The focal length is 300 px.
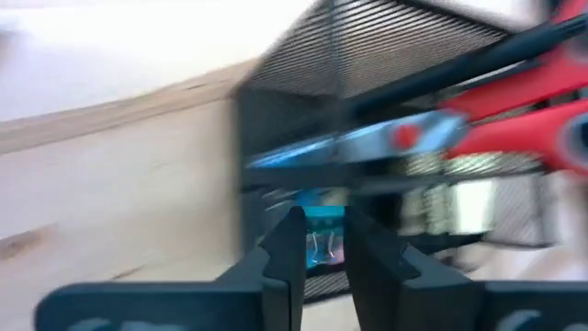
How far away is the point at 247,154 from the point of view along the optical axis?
0.510 feet

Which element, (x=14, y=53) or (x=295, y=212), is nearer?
(x=295, y=212)

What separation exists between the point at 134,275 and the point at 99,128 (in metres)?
0.069

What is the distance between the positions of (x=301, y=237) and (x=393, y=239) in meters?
0.024

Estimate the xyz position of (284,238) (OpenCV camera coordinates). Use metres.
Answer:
(-0.003, 0.019, 0.079)

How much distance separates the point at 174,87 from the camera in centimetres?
15.0

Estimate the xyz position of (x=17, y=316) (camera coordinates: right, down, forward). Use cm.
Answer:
(-10.9, 5.8, 11.5)

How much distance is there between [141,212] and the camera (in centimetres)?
13.8

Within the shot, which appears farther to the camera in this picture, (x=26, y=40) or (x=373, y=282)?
(x=26, y=40)

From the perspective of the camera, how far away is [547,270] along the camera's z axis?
0.305 m

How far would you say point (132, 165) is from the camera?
13.8 cm

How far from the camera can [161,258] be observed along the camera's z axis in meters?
0.140

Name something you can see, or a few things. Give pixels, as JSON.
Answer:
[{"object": "mesh wall", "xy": [387, 55]}, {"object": "scissors", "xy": [514, 101]}]

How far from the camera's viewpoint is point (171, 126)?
0.485ft

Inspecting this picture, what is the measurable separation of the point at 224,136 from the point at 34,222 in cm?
8.8

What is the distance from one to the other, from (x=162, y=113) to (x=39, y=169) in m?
0.054

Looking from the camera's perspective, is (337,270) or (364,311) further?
(337,270)

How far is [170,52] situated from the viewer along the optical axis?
151mm
